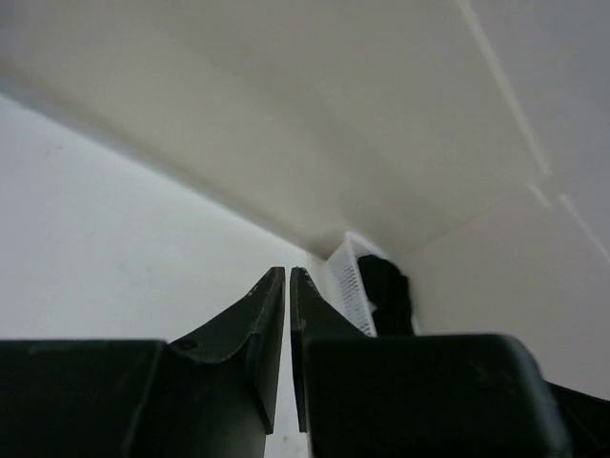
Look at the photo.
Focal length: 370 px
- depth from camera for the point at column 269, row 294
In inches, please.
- 4.5 in or so.
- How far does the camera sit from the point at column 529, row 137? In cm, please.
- Around 76.5 cm.
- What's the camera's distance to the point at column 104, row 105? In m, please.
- 0.586 m.
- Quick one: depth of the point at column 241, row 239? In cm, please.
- About 76.1 cm.
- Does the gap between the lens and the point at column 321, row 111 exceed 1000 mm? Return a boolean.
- false
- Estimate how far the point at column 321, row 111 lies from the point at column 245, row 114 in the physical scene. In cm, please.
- 13.2 cm
